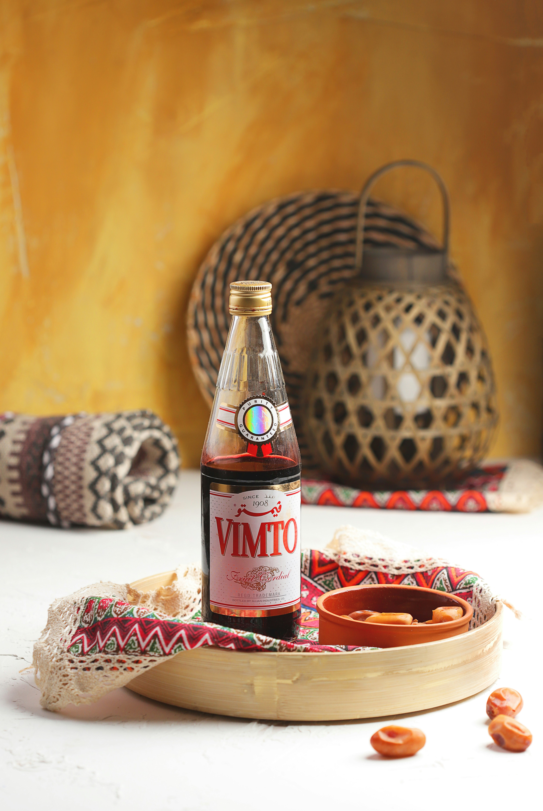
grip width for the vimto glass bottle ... 8 centimetres
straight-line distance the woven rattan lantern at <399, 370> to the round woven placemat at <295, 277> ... 29 centimetres
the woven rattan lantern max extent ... 39 centimetres
